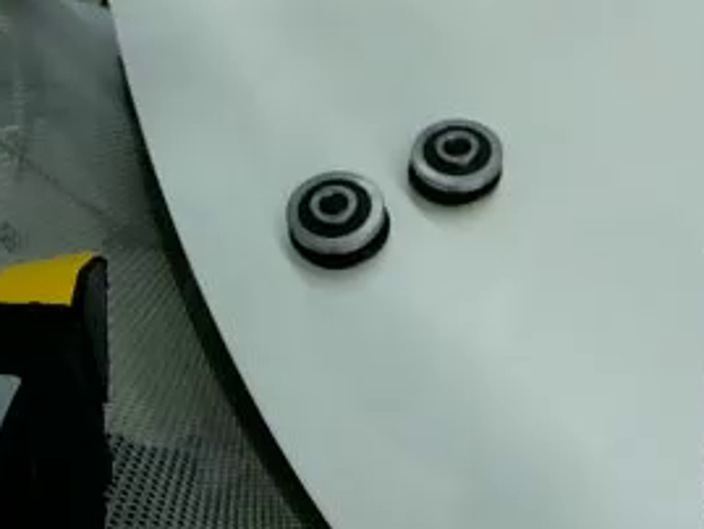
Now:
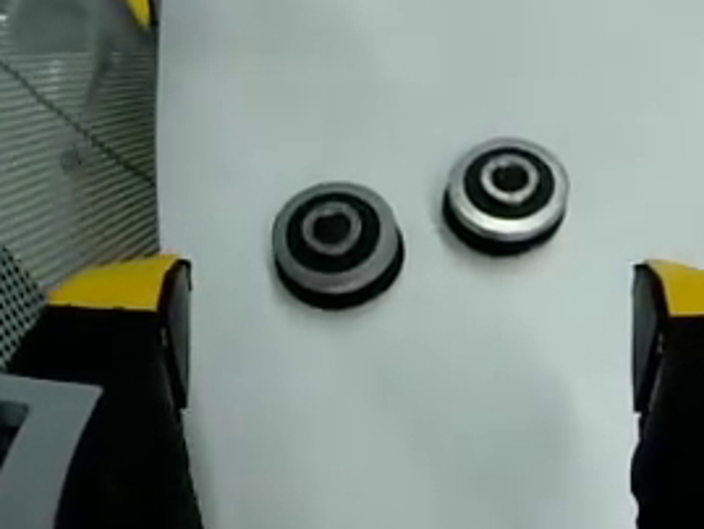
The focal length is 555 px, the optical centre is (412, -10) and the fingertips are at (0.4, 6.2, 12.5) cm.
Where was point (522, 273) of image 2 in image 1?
[480, 218]
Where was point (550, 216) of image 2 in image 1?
[493, 170]
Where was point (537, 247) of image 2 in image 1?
[486, 195]
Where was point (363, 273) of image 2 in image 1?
[362, 234]
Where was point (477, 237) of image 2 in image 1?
[440, 193]
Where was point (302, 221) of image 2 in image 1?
[309, 201]
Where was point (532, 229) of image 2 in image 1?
[481, 182]
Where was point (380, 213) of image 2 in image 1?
[368, 189]
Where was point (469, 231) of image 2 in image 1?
[434, 190]
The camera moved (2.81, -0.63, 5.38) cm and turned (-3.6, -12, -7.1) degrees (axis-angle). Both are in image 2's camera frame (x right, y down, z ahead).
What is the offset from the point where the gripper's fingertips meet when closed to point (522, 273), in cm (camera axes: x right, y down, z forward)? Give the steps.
Same point in image 1: (480, 218)
Lens distortion: too large to triangulate
Estimated depth: about 16.8 cm
Right of the camera: about 3.7 cm
Down from the camera: about 9.6 cm
Offset = (right, down, depth) - fingertips = (3.7, 9.6, 16.8) - (0.4, 6.2, 12.5) = (3.3, 3.4, 4.3) cm
Between the fingers? no
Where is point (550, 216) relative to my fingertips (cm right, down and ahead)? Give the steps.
Same point in image 1: (493, 170)
Lens distortion: too large to triangulate
Estimated depth: about 16.8 cm
Right of the camera: about 4.5 cm
Down from the camera: about 7.4 cm
Offset = (right, down, depth) - fingertips = (4.5, 7.4, 16.8) - (0.4, 6.2, 12.5) = (4.1, 1.2, 4.3) cm
Between the fingers? no
